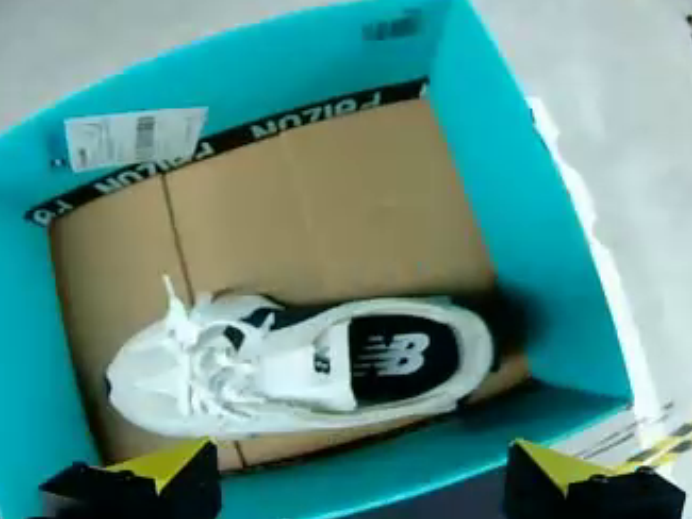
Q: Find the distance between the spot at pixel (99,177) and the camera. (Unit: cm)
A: 34.8 cm from the camera.
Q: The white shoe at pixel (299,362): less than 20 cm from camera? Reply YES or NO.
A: NO
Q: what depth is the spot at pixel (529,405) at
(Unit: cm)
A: About 28.0 cm from the camera.
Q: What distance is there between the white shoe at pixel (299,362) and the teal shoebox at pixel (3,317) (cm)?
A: Close to 24.6 cm.
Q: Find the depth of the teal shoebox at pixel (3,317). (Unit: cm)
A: I'd say 27.9 cm.
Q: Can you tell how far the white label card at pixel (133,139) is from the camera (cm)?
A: Somewhere near 31.4 cm.
